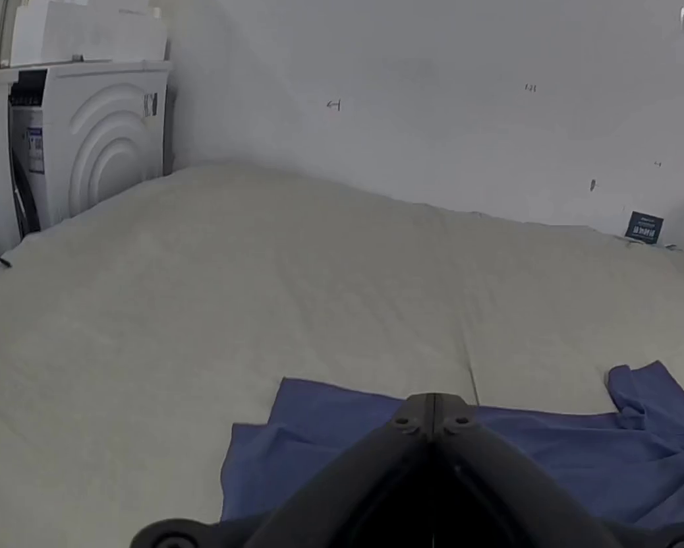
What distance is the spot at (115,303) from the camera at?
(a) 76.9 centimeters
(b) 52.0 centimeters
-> b
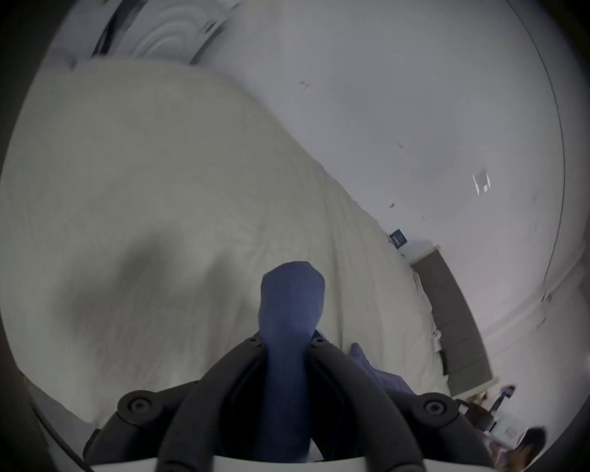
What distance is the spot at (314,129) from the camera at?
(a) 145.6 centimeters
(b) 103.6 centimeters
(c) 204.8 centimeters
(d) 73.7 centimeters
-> b
